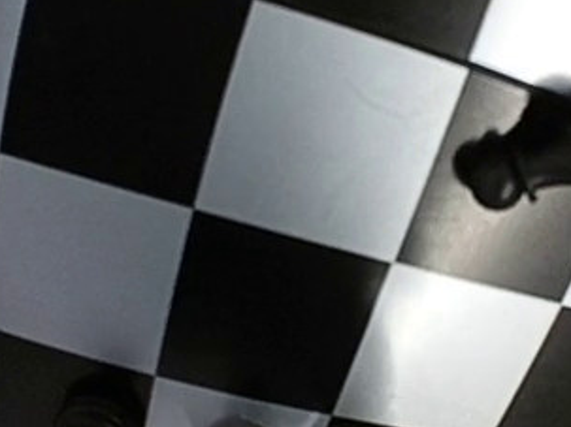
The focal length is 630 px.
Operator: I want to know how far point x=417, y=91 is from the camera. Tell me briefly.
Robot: Point x=417, y=91 is at a depth of 9 cm.
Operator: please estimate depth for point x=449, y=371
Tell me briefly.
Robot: Point x=449, y=371 has a depth from the camera of 11 cm.
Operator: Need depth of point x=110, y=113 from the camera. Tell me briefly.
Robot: Measured from the camera, point x=110, y=113 is 9 cm away.
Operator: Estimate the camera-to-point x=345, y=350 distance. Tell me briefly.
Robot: The depth of point x=345, y=350 is 10 cm.
